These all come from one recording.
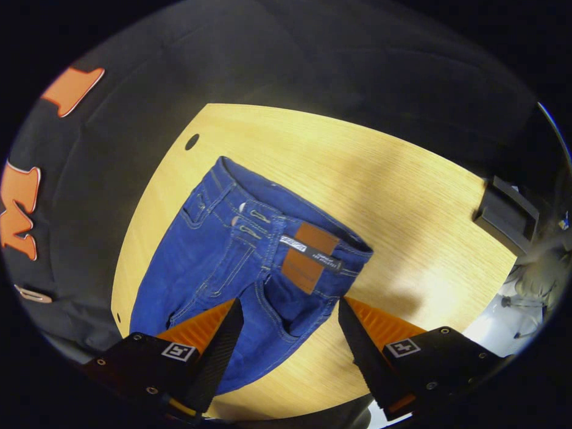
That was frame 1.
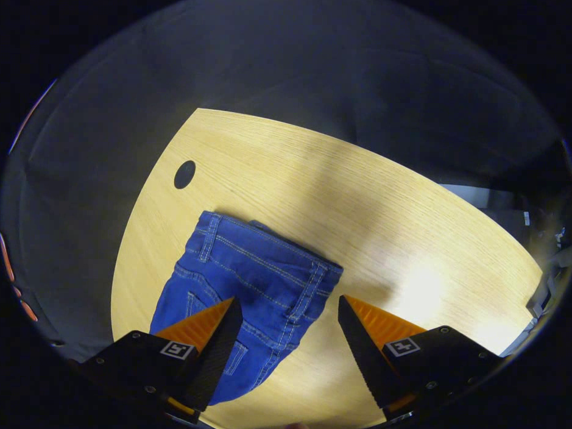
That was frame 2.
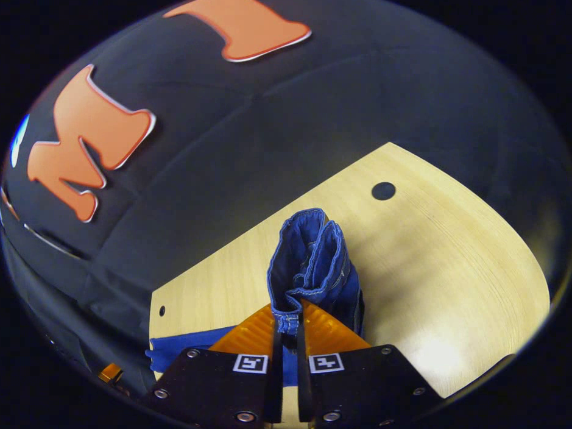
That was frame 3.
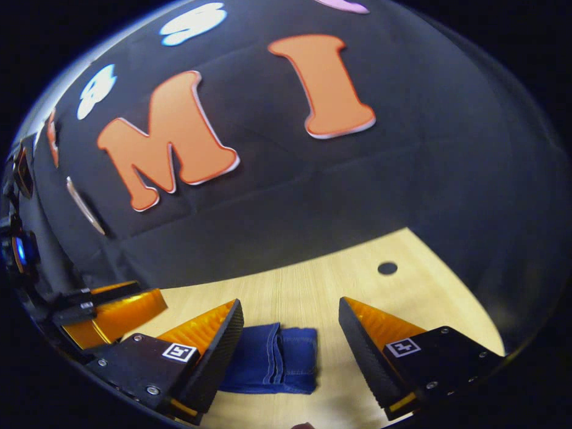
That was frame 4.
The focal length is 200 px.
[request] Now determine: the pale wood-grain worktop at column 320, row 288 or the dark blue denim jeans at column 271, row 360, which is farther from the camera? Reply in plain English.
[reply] Between the dark blue denim jeans at column 271, row 360 and the pale wood-grain worktop at column 320, row 288, the one that lies farther from the camera is the pale wood-grain worktop.
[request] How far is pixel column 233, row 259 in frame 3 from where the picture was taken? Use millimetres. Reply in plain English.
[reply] Pixel column 233, row 259 in frame 3 appears at a camera distance of 496 mm.
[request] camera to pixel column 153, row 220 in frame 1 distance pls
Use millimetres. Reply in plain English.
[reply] From the look of it, pixel column 153, row 220 in frame 1 is 392 mm from the camera.
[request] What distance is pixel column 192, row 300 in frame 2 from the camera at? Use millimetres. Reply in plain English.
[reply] The photo places pixel column 192, row 300 in frame 2 at a depth of 203 mm.
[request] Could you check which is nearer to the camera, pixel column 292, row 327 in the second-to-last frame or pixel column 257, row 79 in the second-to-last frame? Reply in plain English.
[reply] Looking at pixel column 292, row 327 in the second-to-last frame and pixel column 257, row 79 in the second-to-last frame, what sits nearer the lens is pixel column 292, row 327 in the second-to-last frame.
